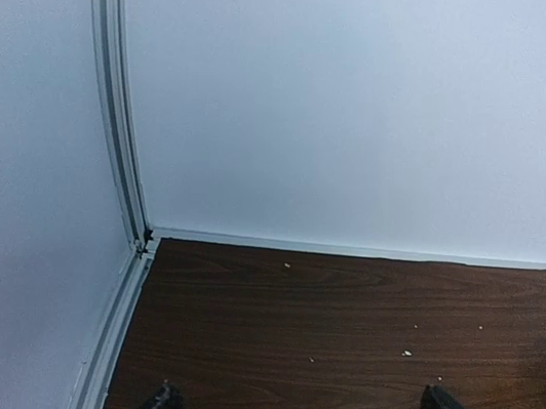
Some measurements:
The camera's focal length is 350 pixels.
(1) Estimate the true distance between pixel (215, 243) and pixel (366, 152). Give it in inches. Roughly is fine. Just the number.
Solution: 11
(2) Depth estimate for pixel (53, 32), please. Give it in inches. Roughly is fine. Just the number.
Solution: 11
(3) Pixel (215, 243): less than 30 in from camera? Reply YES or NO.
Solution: YES
